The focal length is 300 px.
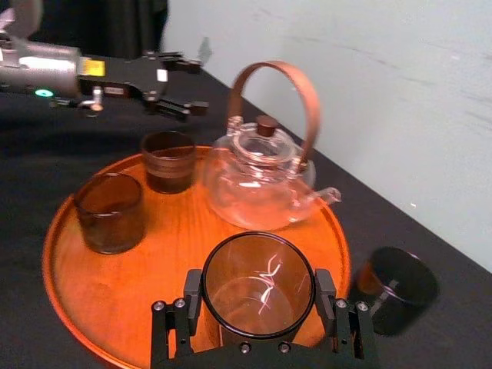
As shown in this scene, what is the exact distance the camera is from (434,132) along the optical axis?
1.320 ft

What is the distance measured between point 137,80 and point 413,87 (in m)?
0.36

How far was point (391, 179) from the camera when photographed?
0.47m

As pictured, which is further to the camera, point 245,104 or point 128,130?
point 245,104

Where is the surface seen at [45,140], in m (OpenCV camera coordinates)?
(-0.315, -0.076, 0.468)

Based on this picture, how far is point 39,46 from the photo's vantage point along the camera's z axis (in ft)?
1.08

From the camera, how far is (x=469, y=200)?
387 millimetres

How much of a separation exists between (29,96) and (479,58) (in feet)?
2.35

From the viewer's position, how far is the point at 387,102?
1.462 feet

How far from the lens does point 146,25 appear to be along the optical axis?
3.080 ft

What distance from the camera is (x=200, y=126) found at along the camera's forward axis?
0.58 meters

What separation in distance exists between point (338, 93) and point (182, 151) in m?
0.28

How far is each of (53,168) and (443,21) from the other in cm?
54.0

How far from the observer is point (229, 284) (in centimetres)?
20.8

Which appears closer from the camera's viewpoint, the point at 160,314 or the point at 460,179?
the point at 160,314

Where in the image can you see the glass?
(257,281)

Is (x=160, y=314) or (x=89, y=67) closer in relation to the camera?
(x=160, y=314)

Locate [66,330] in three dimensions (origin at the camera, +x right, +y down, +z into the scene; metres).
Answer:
(-0.154, 0.120, 0.254)
